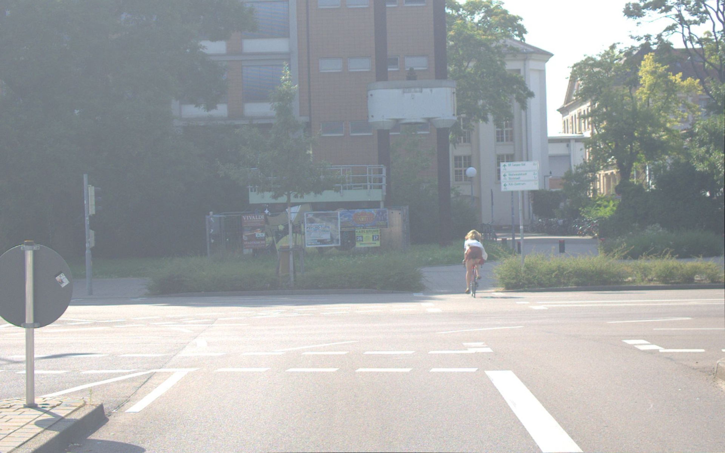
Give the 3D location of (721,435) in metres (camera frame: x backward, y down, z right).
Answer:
(-8.61, 1.41, 2.41)

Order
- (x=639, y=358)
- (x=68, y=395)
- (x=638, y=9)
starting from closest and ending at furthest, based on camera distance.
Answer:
(x=68, y=395) < (x=639, y=358) < (x=638, y=9)

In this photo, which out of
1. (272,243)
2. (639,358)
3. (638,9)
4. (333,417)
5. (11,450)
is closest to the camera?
(11,450)

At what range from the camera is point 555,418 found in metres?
9.32

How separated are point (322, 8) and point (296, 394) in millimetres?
63943

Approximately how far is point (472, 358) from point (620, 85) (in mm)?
61219

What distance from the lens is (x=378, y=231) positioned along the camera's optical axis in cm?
4518

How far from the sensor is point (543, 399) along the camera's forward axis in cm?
1040

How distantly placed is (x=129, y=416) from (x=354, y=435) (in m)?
1.91

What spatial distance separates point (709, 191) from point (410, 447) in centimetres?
5873

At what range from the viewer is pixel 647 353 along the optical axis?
1358 cm

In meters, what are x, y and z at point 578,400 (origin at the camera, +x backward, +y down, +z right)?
(-10.17, 1.40, 1.71)

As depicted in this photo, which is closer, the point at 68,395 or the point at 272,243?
the point at 68,395

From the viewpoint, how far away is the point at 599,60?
2859 inches

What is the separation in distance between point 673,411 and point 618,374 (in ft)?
6.76

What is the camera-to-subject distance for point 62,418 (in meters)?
8.86

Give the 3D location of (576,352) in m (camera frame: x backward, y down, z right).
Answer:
(-13.88, 1.39, 2.31)

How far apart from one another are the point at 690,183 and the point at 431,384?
55726 mm

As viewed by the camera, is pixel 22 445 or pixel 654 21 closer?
pixel 22 445

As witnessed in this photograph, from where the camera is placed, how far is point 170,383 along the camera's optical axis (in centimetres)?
1193

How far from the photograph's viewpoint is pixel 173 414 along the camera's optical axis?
992 cm

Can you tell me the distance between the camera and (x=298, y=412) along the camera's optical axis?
32.1 feet

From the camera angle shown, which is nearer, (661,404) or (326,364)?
(661,404)
